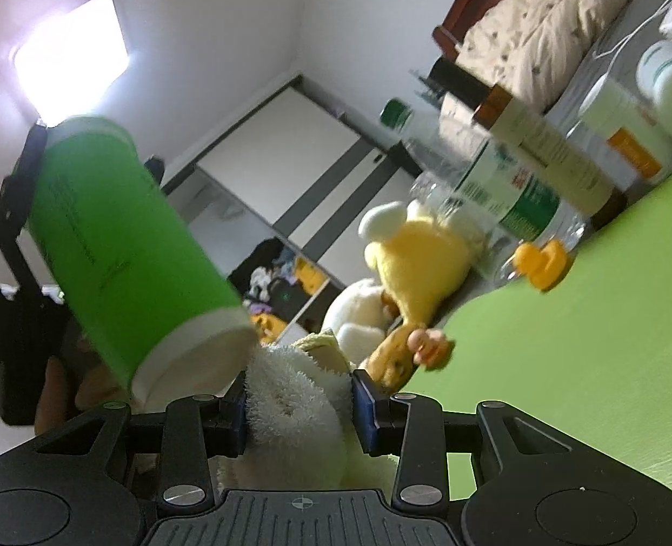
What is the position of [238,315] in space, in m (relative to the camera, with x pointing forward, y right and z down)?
(0.143, -0.035, 0.015)

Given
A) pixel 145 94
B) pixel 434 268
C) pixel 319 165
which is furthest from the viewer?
pixel 319 165

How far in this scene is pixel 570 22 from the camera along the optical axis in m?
0.723

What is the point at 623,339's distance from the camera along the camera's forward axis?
178 millimetres

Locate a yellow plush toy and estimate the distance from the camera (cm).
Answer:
(415, 257), 56.2 cm

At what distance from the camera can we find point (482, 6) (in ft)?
5.301

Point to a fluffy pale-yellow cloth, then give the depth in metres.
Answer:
[296,404], 0.108 metres

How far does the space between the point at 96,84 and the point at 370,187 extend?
1.872 meters

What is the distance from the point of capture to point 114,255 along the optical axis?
0.140 meters

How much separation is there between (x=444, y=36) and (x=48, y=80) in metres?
1.941

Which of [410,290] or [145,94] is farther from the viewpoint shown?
[145,94]

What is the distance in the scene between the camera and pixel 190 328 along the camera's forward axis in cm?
13.3

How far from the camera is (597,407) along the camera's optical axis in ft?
0.535

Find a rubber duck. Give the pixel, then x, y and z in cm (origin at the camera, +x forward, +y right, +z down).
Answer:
(542,261), at (31.4, 17.7, -1.0)

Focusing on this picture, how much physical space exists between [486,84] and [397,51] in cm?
236.8

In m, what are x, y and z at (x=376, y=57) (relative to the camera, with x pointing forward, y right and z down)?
(2.426, 0.291, -1.441)

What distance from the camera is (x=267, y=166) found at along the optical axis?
2.652m

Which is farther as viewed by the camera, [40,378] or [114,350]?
[40,378]

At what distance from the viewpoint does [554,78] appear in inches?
31.68

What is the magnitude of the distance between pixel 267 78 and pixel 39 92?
1.904 m
